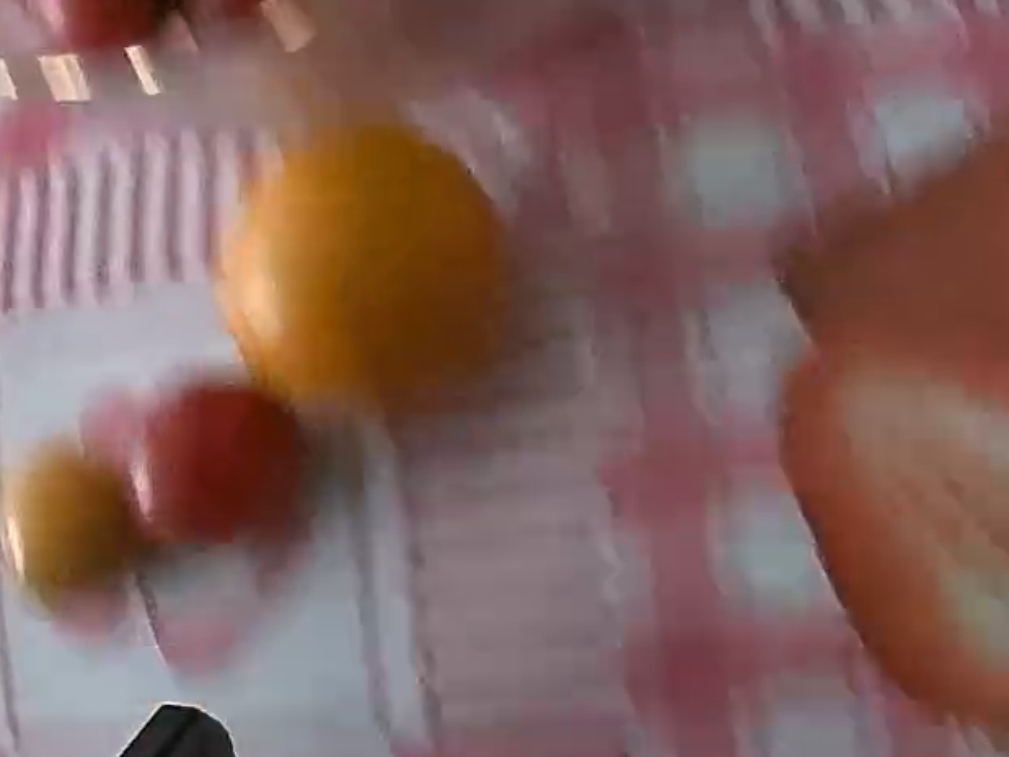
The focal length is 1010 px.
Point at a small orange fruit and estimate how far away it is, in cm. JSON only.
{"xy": [364, 263], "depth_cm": 11.9}
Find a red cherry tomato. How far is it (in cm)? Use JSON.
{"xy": [219, 454], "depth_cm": 13.2}
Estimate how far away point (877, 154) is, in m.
0.14
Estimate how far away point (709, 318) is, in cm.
13.9
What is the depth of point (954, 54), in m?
0.14
